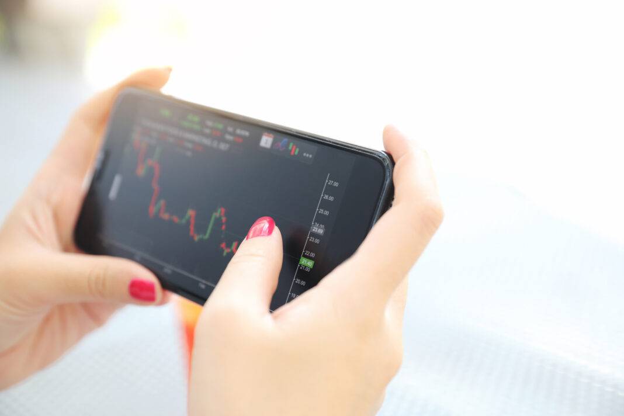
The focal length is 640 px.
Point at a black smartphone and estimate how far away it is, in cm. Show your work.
Location: (224, 190)
Opposite edges: (92, 183), (388, 205)
Apparent size = √((388 − 92)² + (205 − 183)²) = 297 px
Physical size ≈ 13.9 cm
Distance from the camera = focal length × physical size / apparent size = 640 × 13.9 / 297 = 30.0 cm
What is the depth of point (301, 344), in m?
0.213
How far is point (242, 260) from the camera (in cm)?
23.9
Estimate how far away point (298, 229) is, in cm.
27.5
